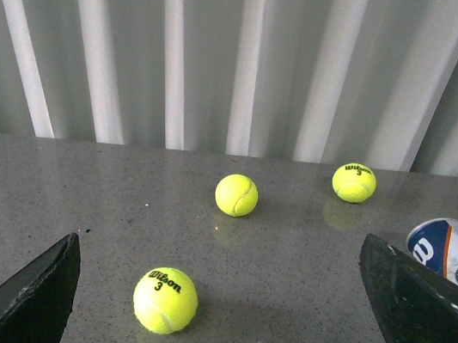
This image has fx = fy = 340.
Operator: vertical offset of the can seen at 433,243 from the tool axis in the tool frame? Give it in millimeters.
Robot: 177mm down
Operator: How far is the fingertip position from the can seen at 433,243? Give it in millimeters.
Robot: 374mm
